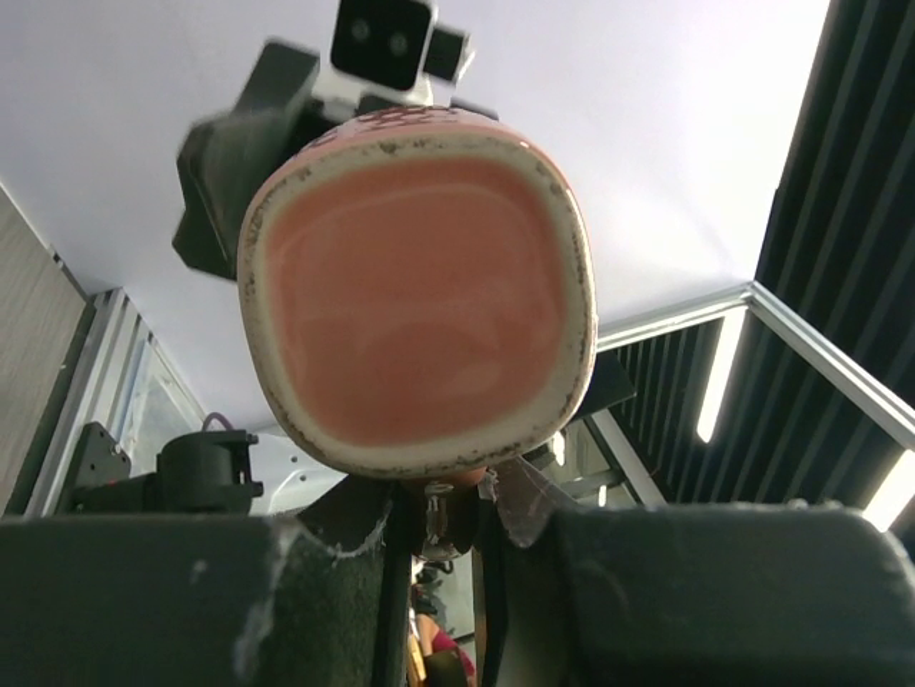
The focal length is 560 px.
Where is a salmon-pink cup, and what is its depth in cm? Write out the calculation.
Location: (418, 282)
Opposite edges: (243, 321), (590, 263)
Size in pixels = √((590 − 243)² + (321 − 263)²) = 352 px
Actual size ≈ 5.3 cm
Depth = focal length × actual size ÷ size in pixels = 560 × 5.3 ÷ 352 = 8.4 cm
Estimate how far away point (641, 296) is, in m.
0.916
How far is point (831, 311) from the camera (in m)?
2.271
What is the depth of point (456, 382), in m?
0.087
